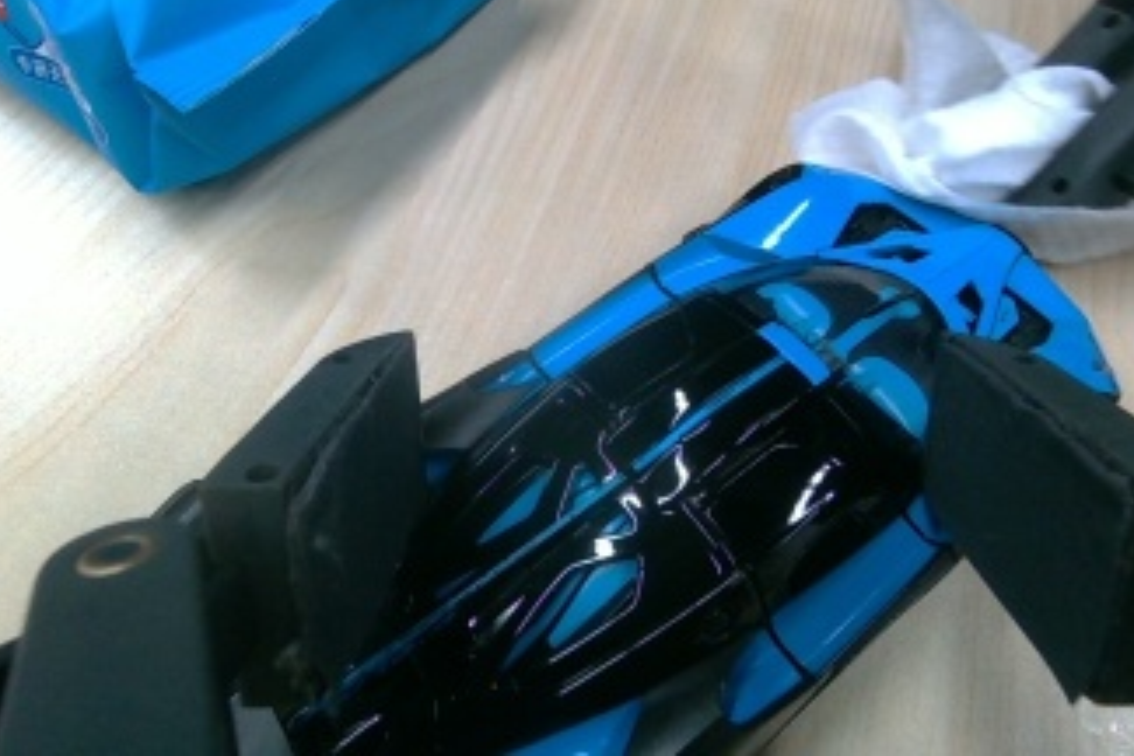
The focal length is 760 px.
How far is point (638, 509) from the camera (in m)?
0.095
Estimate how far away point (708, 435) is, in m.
0.100
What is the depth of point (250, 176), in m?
0.172
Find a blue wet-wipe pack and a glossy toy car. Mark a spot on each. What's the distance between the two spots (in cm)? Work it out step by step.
Blue wet-wipe pack: at (187, 29), depth ≈ 13.3 cm
Glossy toy car: at (677, 540), depth ≈ 9.3 cm
Difference across the image ≈ 11.4 cm
Depth difference = 13.3 − 9.3 = 4.0 cm
Distance = √(difference across the image² + depth difference²) = √(11.4² + 4.0²) = 12.1 cm
